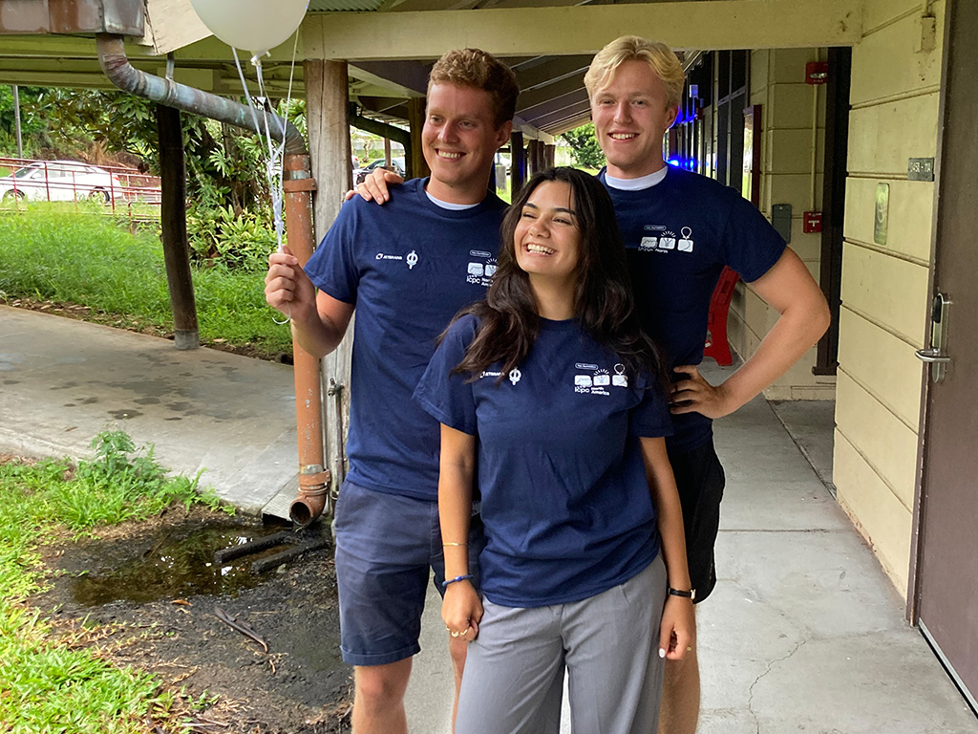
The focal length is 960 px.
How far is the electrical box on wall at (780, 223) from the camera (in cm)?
649.6
